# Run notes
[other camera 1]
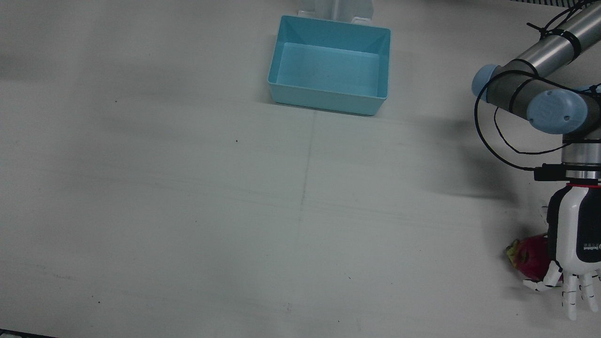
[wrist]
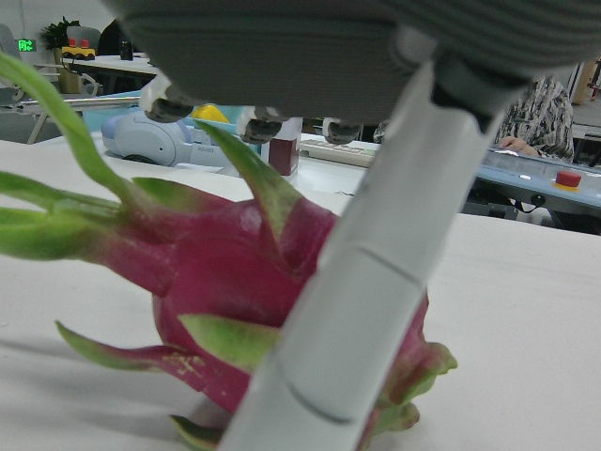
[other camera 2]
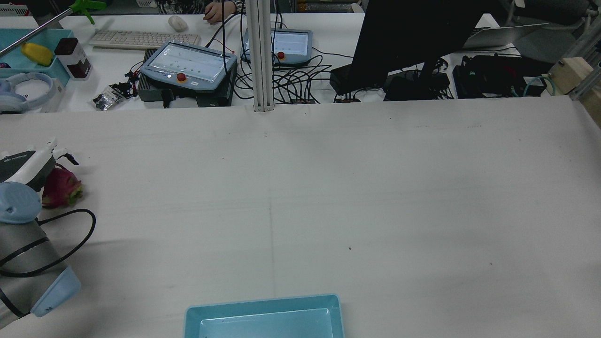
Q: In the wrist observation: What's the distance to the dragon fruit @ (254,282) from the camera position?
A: 121 millimeters
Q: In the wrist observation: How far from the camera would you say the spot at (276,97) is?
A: 91 millimeters
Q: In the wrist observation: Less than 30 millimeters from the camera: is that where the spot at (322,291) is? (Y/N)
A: N
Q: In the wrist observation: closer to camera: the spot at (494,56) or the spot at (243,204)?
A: the spot at (494,56)
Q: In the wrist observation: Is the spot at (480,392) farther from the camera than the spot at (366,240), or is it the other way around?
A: the spot at (480,392)
